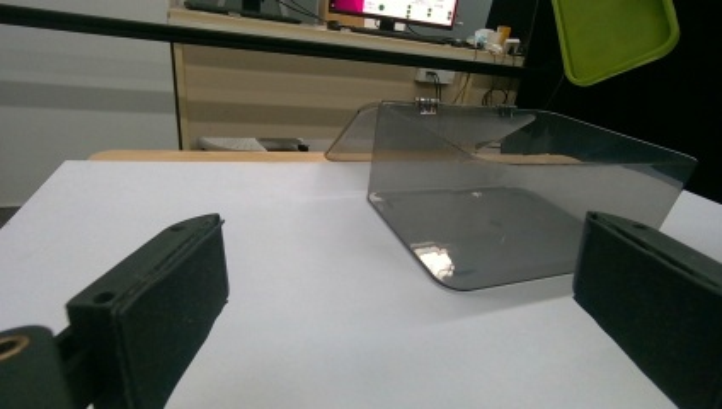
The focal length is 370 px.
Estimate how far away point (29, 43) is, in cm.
106.2
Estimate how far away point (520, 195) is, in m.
0.234
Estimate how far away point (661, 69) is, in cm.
109.0
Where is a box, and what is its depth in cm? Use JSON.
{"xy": [530, 224], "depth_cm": 25.1}
